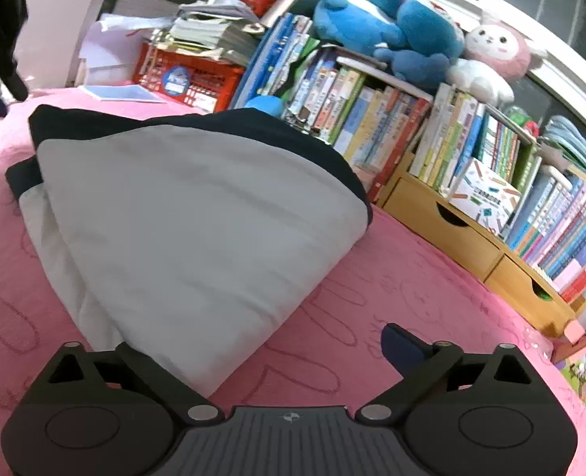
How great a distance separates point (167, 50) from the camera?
492 millimetres

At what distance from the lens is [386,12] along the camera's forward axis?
444 mm

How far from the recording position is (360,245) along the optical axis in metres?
0.345

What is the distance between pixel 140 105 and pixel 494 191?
0.679 metres

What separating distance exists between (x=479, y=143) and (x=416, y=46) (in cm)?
22.0

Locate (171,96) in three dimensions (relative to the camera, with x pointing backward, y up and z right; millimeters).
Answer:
(-605, 339, -286)

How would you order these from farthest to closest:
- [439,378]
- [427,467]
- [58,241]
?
[58,241] → [439,378] → [427,467]

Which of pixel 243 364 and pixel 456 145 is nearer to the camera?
pixel 243 364

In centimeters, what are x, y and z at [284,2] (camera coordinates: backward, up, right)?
(-46.2, 48.2, -1.6)

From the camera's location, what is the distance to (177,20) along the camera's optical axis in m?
0.518

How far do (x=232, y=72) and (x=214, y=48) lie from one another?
0.067 metres

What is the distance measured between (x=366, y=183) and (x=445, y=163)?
0.164 meters

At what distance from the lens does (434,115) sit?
0.483 m

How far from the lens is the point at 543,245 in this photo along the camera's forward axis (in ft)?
1.321

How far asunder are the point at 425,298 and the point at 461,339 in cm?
6.4

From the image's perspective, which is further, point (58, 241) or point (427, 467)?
point (58, 241)

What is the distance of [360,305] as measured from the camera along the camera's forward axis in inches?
9.62

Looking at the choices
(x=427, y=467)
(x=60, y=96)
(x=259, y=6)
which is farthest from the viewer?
(x=259, y=6)

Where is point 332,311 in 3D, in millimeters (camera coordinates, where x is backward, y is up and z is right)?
(-222, -56, 30)

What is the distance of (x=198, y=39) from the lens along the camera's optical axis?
0.485 metres

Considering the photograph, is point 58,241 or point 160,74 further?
point 160,74

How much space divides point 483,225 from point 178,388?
517mm

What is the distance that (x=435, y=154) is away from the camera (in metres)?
0.502
